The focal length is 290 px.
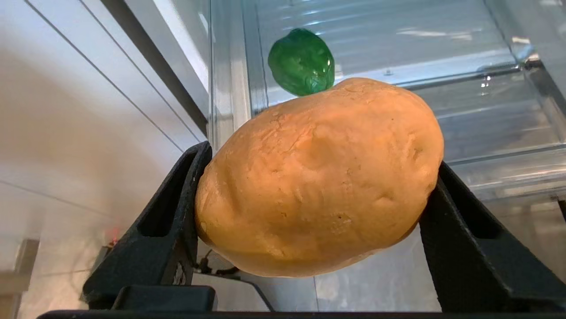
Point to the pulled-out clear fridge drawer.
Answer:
[491,120]

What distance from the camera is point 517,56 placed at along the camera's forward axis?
431mm

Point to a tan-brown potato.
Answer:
[319,177]

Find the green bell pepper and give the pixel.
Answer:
(301, 61)

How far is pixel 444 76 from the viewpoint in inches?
17.88
